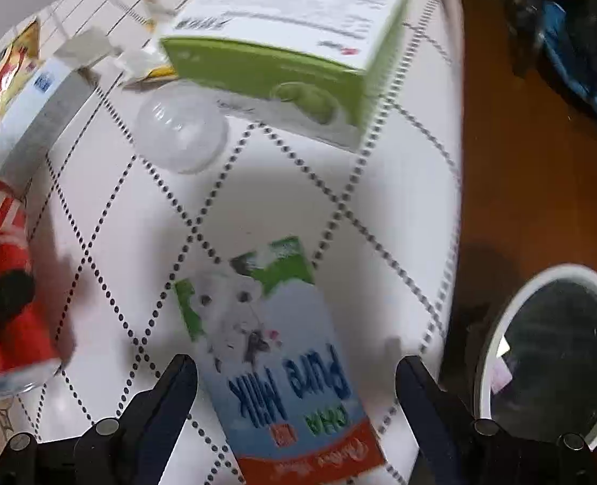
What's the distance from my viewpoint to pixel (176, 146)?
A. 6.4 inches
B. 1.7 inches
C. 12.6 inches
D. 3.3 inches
A
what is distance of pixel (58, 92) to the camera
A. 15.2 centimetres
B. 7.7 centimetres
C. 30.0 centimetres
A
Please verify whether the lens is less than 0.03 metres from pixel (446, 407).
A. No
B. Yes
A
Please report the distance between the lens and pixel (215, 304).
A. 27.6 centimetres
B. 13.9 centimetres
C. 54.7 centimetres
B
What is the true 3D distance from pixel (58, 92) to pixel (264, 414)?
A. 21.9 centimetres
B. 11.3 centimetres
A
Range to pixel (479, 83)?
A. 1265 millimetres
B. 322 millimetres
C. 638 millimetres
C
